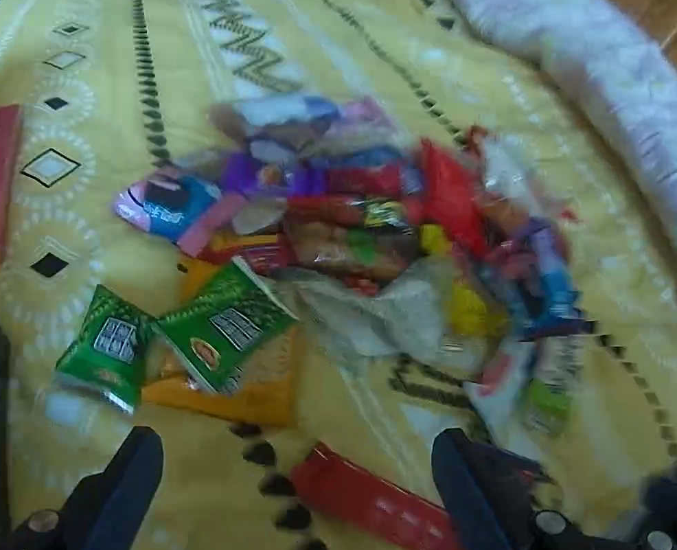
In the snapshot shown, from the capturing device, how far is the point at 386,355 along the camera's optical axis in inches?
9.69

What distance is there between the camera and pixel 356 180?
28.2 centimetres

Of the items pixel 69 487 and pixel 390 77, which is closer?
pixel 69 487

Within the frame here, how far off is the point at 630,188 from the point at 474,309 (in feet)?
1.404

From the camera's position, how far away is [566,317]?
23.5 centimetres

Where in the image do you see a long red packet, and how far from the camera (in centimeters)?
(381, 512), 17.2 centimeters

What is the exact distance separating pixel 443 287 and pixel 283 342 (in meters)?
0.093

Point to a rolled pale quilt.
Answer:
[641,99]

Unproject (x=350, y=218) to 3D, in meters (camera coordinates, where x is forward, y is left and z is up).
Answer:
(0.264, -0.008, 0.036)

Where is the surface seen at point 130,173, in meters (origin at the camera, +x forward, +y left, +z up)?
(0.274, 0.147, 0.078)

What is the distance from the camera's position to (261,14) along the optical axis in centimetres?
53.5

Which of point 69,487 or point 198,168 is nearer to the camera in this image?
point 69,487

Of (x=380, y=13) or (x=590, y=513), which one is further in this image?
(x=380, y=13)

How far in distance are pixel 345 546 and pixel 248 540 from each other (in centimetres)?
4.4

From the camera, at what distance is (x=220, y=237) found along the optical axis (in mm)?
246

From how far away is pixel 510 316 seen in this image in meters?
0.266

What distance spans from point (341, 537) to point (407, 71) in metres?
0.545

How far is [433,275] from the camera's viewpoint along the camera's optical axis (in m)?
0.232

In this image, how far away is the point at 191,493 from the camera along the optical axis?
0.528 ft
